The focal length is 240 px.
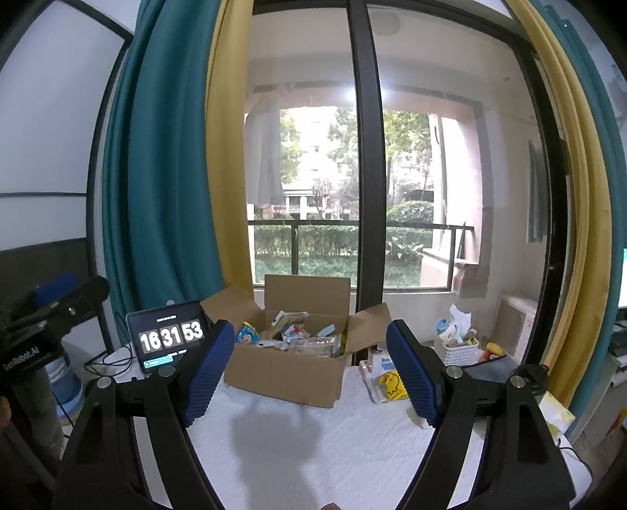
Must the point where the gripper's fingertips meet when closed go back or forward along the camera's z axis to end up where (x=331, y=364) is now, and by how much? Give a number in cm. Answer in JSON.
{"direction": "forward", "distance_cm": 32.8}

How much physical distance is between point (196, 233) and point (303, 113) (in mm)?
1187

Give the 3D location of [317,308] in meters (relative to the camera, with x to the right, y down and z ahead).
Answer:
(0.021, 0.151, 0.701)

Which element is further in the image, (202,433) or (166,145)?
(166,145)

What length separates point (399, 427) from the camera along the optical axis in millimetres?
374

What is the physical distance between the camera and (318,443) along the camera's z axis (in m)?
0.355

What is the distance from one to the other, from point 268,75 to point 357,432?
1843 mm

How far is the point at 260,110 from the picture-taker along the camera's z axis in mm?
1344

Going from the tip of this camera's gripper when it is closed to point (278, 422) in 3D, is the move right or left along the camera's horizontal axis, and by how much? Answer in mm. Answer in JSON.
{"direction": "left", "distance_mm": 67}

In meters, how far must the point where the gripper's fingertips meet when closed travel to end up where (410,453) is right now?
0.404

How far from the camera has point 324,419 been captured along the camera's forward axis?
0.423 meters

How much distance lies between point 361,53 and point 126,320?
1058 mm

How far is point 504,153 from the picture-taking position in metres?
1.488

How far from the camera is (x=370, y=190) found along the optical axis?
625mm

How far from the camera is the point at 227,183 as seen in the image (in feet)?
1.945

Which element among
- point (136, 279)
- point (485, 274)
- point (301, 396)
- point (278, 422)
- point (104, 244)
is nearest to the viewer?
point (278, 422)

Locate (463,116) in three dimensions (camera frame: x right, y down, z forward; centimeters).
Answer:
(129.9, -119.2, 149.4)

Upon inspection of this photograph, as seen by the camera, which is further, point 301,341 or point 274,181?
point 274,181

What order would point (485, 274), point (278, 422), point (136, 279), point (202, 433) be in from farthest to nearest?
point (485, 274), point (136, 279), point (278, 422), point (202, 433)

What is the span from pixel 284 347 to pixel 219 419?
0.235 meters

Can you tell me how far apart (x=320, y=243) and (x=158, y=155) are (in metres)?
1.623

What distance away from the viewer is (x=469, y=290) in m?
1.880

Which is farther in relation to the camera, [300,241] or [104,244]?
[300,241]

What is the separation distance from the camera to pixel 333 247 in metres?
2.082

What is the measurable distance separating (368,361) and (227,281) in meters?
0.464

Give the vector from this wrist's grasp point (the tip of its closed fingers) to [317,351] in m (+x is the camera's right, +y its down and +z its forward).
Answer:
(0.014, 0.178, 0.389)

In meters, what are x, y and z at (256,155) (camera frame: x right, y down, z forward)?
(-0.338, -0.636, 1.408)
